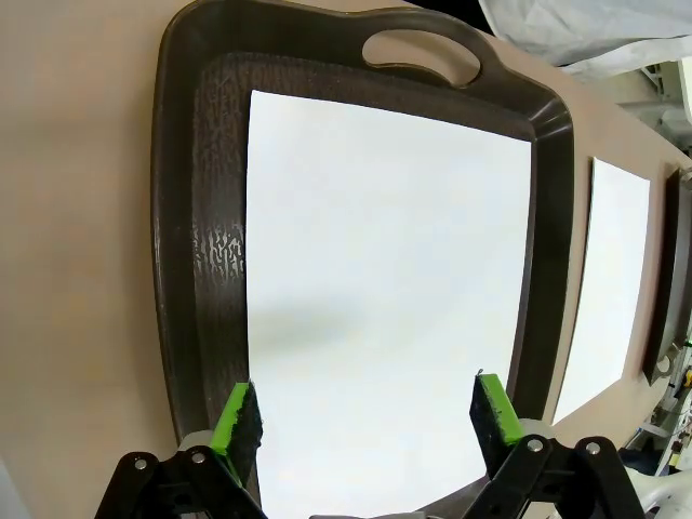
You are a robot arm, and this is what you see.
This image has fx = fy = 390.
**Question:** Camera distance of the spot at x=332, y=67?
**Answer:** Maybe 18.6 cm.

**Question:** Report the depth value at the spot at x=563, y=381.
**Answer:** 37.0 cm from the camera.

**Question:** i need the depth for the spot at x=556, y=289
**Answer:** Approximately 28.4 cm.

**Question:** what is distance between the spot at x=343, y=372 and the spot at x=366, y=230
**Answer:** ~8.1 cm

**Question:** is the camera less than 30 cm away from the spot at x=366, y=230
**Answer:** yep

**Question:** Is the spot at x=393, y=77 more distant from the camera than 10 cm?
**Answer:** yep

